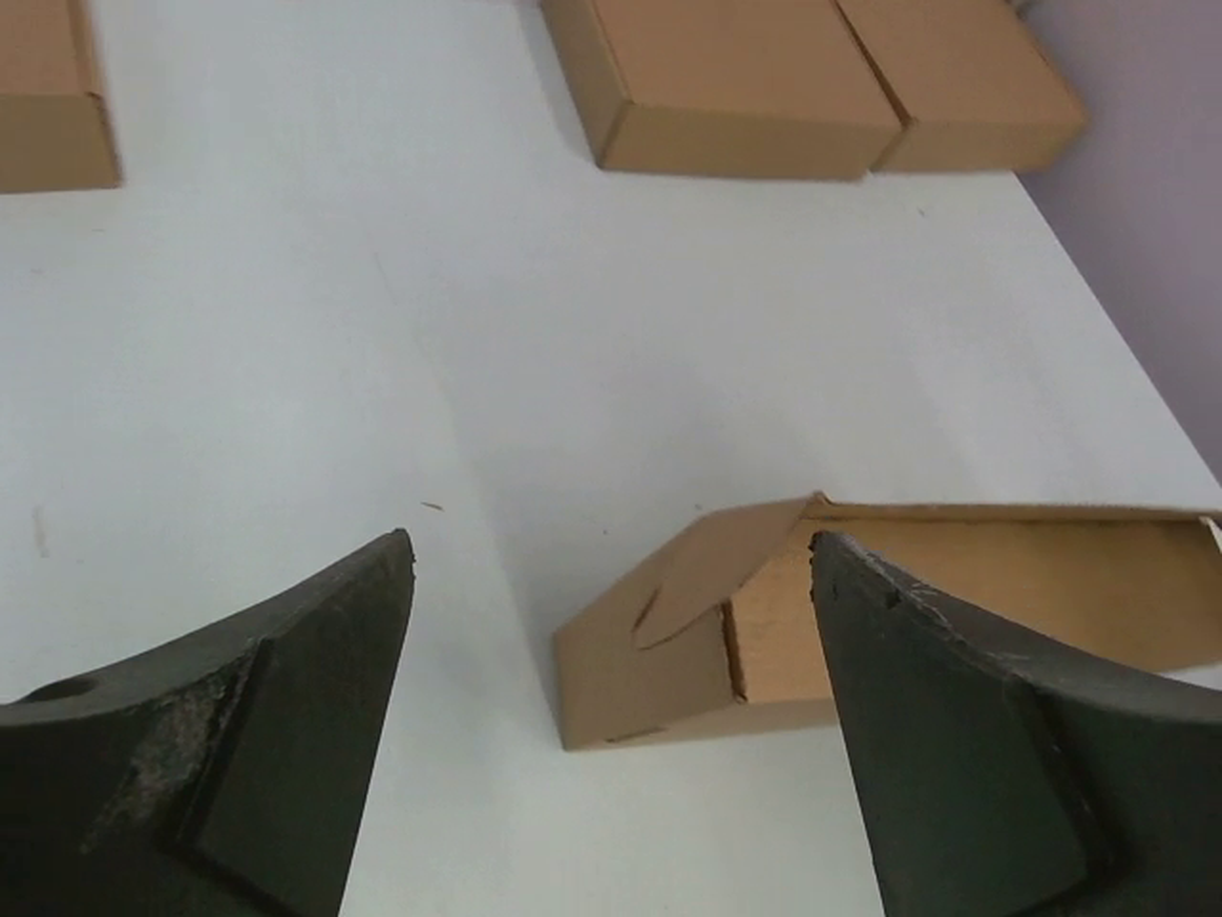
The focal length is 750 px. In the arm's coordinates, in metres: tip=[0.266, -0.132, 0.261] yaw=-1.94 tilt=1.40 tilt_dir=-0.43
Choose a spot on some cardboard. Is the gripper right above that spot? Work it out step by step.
Cardboard: pixel (58, 144)
Where the gripper would land: (443, 742)
Error right in the picture ≈ -0.234 m
Error up in the picture ≈ 0.278 m
Picture right, in the arm's axes = (cos(yaw), sin(yaw)) = (cos(-1.94), sin(-1.94)) = (-0.361, -0.933)
Picture up, in the arm's axes = (-sin(yaw), cos(yaw)) = (0.933, -0.361)
Move = error right · picture right + error up · picture up = -0.234 · (-0.361, -0.933) + 0.278 · (0.933, -0.361) = (0.344, 0.118) m
Goal = tip + move = (0.266, -0.132) + (0.344, 0.118) = (0.610, -0.014) m
Length of the move = √(0.344² + 0.118²) = 0.364 m
Lined up (within 0.02 m)? 0.364 ≥ 0.02, so no
